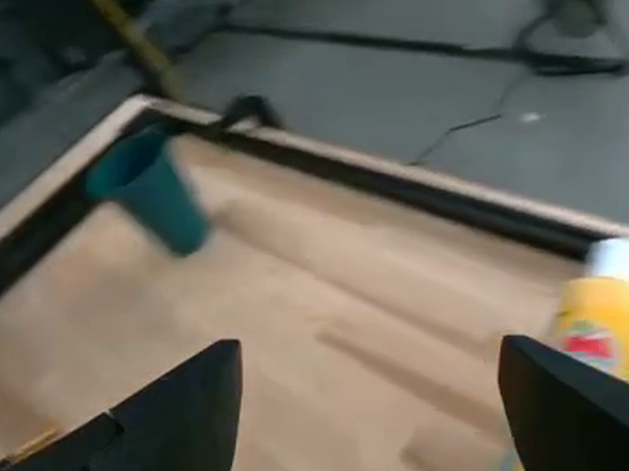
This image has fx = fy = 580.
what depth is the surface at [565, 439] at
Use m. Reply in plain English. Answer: Depth: 0.081 m.
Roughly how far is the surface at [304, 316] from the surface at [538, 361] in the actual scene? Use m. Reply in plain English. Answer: Straight line: 0.384 m.
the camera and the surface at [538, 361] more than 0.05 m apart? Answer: yes
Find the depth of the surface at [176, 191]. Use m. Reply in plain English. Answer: Estimated at 0.541 m.
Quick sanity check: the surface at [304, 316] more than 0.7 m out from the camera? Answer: no
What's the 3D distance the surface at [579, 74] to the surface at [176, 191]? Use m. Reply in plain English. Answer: It comes to 1.692 m.
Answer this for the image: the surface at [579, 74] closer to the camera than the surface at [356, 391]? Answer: no
